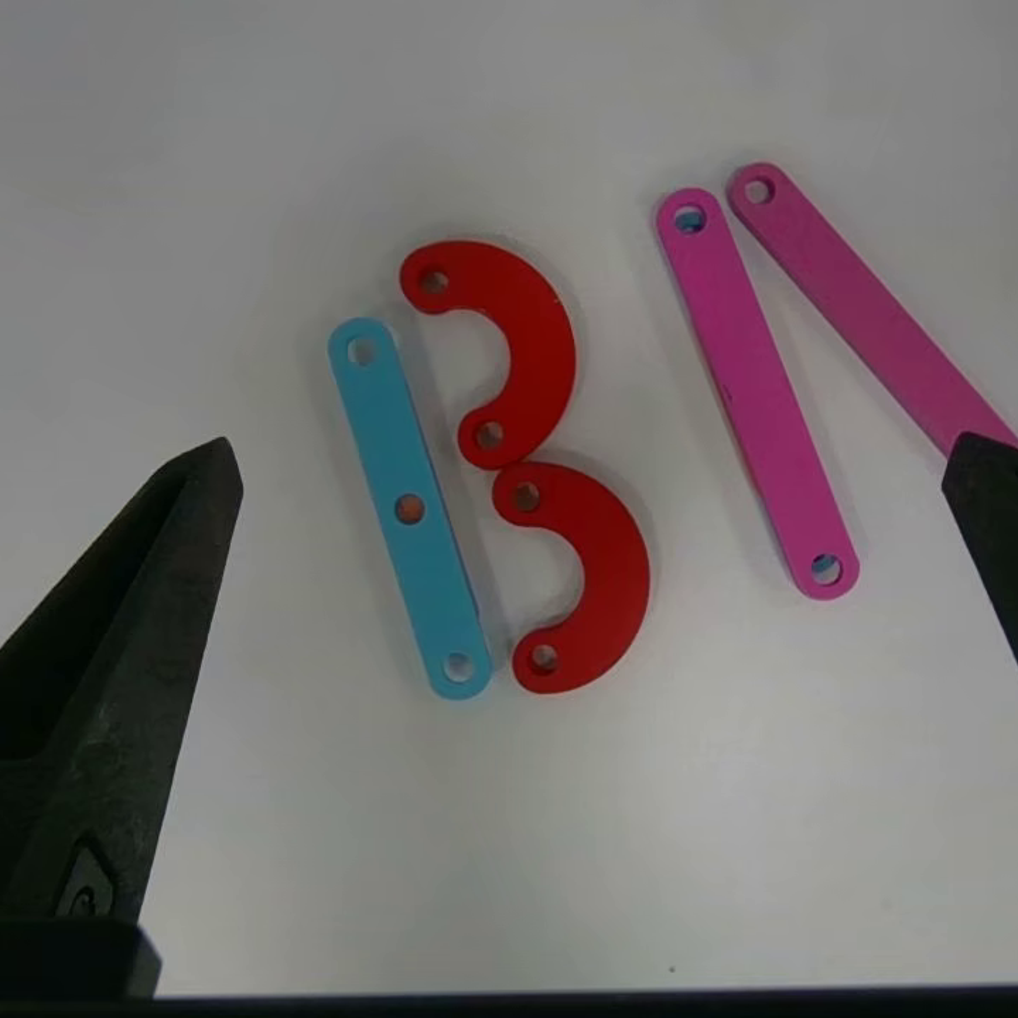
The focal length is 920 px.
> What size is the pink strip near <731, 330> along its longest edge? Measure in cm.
I'd say 13.3 centimetres.
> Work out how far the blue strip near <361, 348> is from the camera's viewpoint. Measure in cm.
Its depth is about 28.3 centimetres.
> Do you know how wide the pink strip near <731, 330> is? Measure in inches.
0.8 inches or so.
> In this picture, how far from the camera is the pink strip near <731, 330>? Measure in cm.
It's about 27.4 centimetres away.
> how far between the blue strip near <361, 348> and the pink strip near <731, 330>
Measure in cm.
They're about 11.3 centimetres apart.
